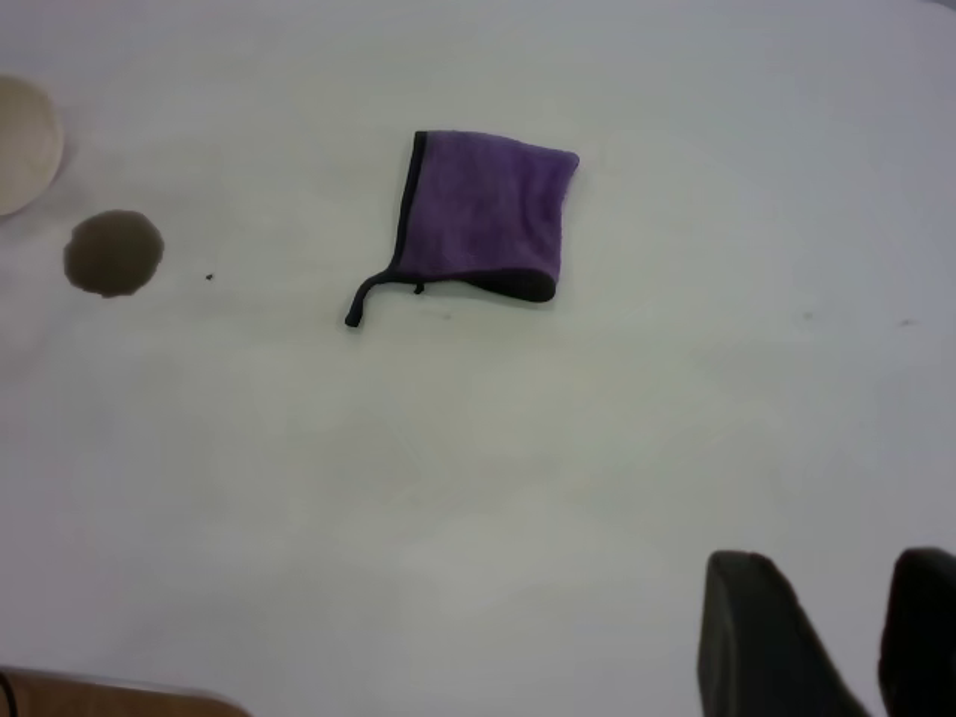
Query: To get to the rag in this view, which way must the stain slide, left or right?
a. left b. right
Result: b. right
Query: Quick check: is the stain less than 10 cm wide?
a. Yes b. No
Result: a. Yes
